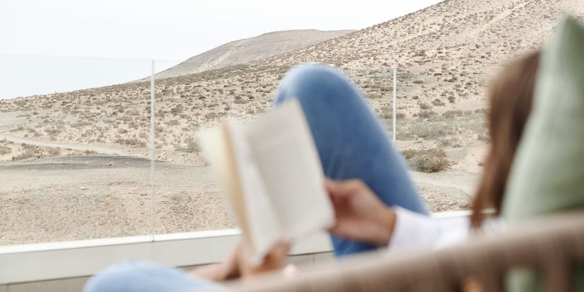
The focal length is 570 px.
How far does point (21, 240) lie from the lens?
3.62 metres

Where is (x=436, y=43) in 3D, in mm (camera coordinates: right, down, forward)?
(4991, -3557, 19844)

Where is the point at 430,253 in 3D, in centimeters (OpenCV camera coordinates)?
(11, 8, 44)

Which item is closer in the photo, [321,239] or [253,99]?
[321,239]

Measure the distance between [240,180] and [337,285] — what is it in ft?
1.28

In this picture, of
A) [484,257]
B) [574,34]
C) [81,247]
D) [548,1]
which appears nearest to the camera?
[484,257]

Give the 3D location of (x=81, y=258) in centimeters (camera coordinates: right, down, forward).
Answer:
(-104, 56, 285)

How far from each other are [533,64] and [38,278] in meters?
2.60

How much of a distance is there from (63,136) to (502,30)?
18.5 m

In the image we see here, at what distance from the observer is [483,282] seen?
443 millimetres

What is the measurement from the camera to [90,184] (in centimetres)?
366

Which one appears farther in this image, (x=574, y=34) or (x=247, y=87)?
(x=247, y=87)

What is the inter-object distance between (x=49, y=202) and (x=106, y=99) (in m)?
0.77

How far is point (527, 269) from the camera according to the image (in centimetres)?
46

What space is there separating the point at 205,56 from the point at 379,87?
836 cm

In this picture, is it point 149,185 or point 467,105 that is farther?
point 467,105

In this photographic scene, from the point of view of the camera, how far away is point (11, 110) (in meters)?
3.29

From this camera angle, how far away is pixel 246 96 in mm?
4051

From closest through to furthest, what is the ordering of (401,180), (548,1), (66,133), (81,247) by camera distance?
(401,180) → (81,247) → (66,133) → (548,1)

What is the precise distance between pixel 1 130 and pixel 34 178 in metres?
0.42

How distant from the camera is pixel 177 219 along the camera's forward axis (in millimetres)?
3922

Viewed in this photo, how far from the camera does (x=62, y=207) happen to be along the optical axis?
12.0ft

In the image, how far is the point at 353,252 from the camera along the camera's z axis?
1426 millimetres
